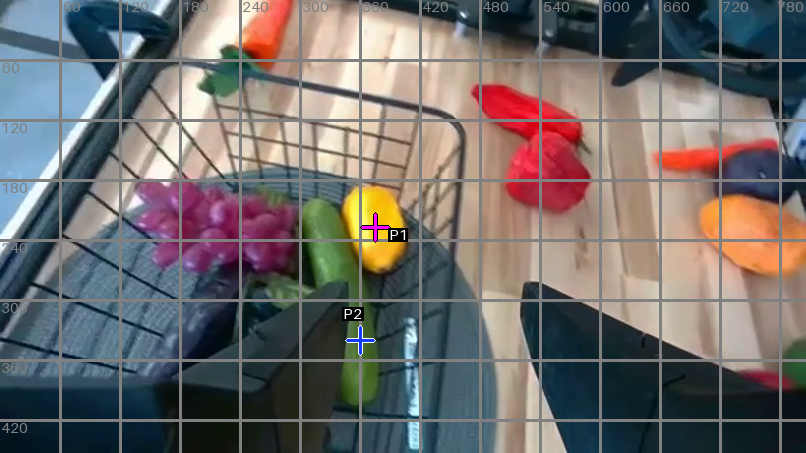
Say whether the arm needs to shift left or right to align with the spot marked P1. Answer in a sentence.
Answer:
For the spot marked P1, it's left.
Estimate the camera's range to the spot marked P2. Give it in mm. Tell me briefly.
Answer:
Depth: 293 mm.
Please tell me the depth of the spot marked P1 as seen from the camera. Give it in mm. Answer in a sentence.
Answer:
It's roughly 323 mm from the lens.
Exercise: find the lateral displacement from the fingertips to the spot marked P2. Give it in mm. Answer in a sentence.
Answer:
My estimate is 43 mm to the left.
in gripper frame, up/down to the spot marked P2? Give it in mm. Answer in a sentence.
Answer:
Offset is 119 mm down.
